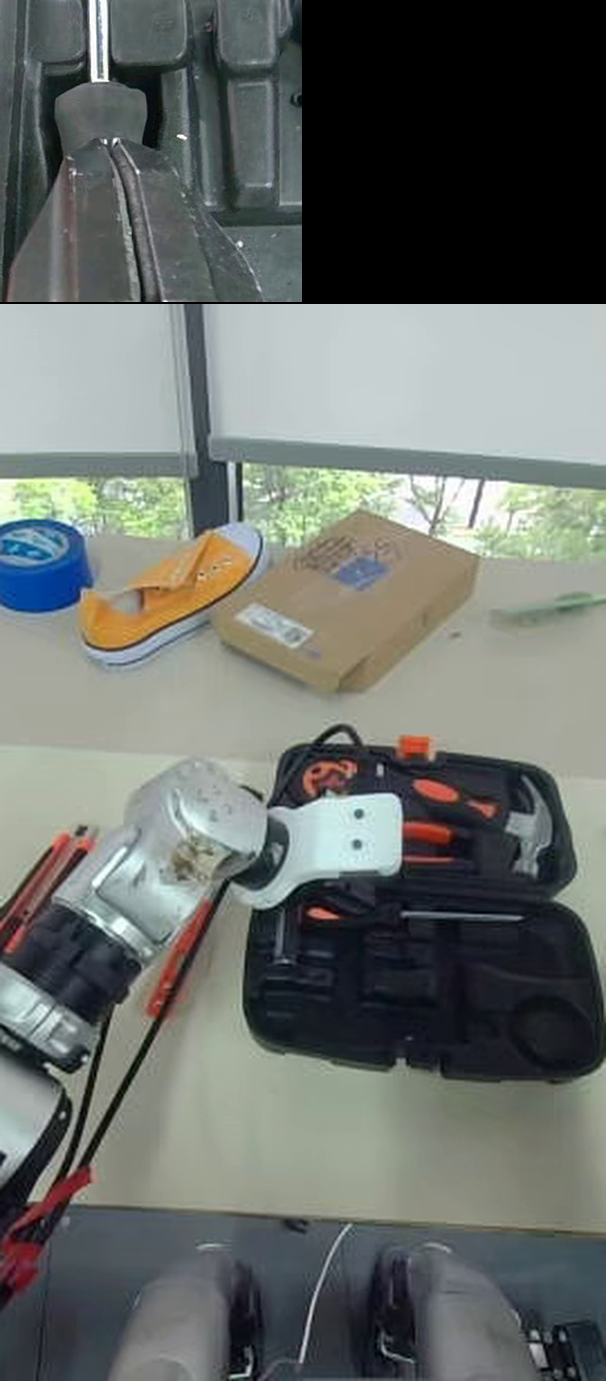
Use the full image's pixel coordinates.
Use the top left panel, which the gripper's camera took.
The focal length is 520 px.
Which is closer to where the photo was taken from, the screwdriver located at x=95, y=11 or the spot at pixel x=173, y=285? The spot at pixel x=173, y=285.
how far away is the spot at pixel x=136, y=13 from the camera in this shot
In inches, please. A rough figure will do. ~5 inches.
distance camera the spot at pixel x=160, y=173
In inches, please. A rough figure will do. ~3 inches.
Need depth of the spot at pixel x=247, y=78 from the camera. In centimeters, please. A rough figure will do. ~11 centimeters.
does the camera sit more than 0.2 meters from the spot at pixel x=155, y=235 No.
